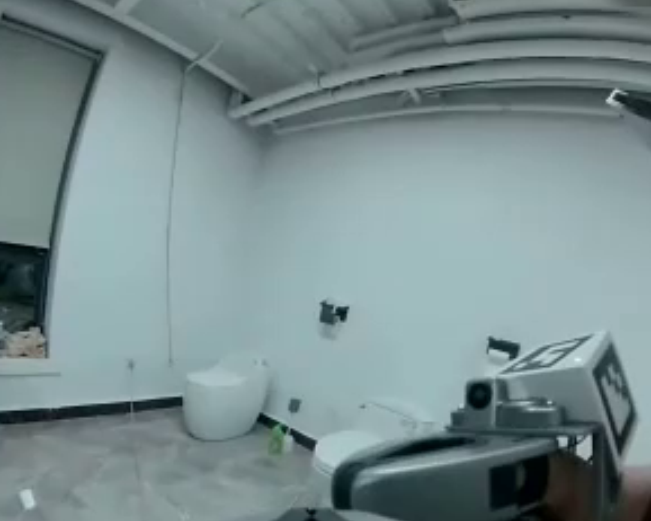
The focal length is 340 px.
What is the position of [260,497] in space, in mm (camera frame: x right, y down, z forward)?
(-344, 1247, 1503)

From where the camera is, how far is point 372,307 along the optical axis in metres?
2.210

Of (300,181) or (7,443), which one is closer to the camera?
(7,443)

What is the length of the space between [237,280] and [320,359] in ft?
3.592

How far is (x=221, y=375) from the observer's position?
2242 mm

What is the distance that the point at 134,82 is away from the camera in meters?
2.203

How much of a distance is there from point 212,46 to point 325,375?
8.421 ft

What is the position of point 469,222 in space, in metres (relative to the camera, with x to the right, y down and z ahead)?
(0.847, -0.247, 2.002)

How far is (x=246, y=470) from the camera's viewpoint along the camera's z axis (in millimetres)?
1746

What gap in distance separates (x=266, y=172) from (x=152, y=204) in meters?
1.065

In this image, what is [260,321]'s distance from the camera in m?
2.693

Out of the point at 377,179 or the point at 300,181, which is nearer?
the point at 377,179

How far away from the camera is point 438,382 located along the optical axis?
1863 mm

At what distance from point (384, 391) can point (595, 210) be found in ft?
5.271

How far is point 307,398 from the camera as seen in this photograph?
2.297 m

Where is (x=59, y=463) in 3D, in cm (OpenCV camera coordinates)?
(-142.4, 100.0, 128.6)

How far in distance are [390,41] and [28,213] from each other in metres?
2.532

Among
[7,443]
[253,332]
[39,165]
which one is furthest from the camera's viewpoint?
[253,332]

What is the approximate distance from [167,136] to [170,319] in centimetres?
138.7

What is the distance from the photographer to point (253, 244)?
115.12 inches

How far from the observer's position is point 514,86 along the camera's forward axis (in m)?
2.006

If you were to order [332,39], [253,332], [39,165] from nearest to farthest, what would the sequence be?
[39,165] < [332,39] < [253,332]

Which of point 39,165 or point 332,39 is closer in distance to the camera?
point 39,165
